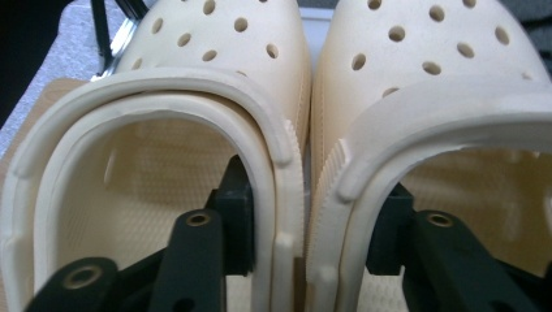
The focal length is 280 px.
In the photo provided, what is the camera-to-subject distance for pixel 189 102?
76mm

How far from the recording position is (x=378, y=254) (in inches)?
3.00

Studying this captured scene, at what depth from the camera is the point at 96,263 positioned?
0.06 m

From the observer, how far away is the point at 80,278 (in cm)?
5.5

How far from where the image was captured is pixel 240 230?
0.07 metres

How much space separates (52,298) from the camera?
50 millimetres

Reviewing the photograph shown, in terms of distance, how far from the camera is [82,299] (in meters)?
0.05

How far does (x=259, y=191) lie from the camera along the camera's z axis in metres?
0.08
